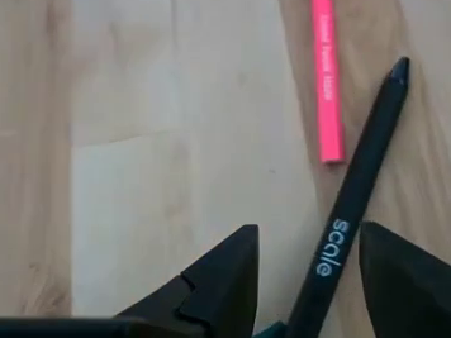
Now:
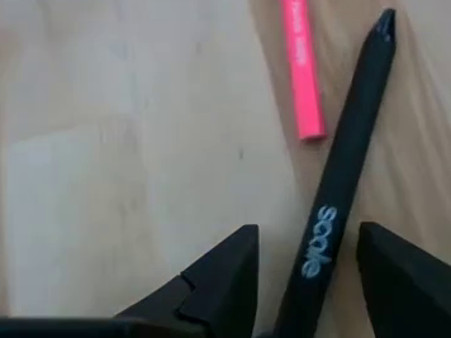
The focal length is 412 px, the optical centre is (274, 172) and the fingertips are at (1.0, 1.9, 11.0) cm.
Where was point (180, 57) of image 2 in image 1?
[224, 87]
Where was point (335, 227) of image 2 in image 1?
[346, 237]
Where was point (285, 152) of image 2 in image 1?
[308, 173]
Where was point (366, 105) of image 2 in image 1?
[380, 137]
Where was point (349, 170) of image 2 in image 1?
[361, 189]
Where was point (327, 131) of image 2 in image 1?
[345, 156]
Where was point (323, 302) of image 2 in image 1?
[332, 300]
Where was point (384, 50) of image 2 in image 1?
[398, 91]
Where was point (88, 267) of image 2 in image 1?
[137, 259]
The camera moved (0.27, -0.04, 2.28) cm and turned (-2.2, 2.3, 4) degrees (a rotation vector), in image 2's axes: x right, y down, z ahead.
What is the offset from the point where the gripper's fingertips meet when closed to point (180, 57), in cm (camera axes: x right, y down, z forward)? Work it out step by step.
In image 1: (224, 87)
Lens distortion: small
Without the rotation = (224, 87) rotated by (2.2, -2.3, -4) degrees = (200, 74)
Parallax in x = 200 - 180 = 20 px
Pixels from centre = 200 - 274 = -74 px
Depth = (focal length * move right - pixels from centre * move ahead) / parallax = (412 * 0.27 - (-74) * 2.28) / 20 = (111.24 - (-168.72)) / 20 = 279.96 / 20 = 14.0 cm
Right of the camera = (x - centre x) * depth / focal length = (180 - 274) * 14.0 / 412 = -3.2 cm
Down from the camera = (y - centre y) * depth / focal length = (57 - 172) * 14.0 / 412 = -3.9 cm
From the fingertips = (right, down, depth) - fingertips = (-3.2, -3.9, 14.0) - (1.0, 1.9, 11.0) = (-4.2, -5.8, 3.0) cm
Between the fingers? no
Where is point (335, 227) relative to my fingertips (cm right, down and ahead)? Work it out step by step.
In image 1: (346, 237)
Lens distortion: small
Without the rotation = (346, 237) rotated by (2.2, -2.3, -4) degrees = (333, 216)
Parallax in y = 216 - 227 = -11 px
Pixels from centre = 216 - 172 = 44 px
Depth = (focal length * move down - pixels from centre * move ahead) / parallax = (412 * (-0.04) - 44 * 2.28) / (-11) = (-16.48 - 100.32) / (-11) = -116.8 / (-11) = 10.6 cm
Right of the camera = (x - centre x) * depth / focal length = (335 - 274) * 10.6 / 412 = 1.6 cm
Down from the camera = (y - centre y) * depth / focal length = (227 - 172) * 10.6 / 412 = 1.4 cm
From the fingertips = (right, down, depth) - fingertips = (1.6, 1.4, 10.6) - (1.0, 1.9, 11.0) = (0.6, -0.5, -0.4) cm
Between the fingers? yes
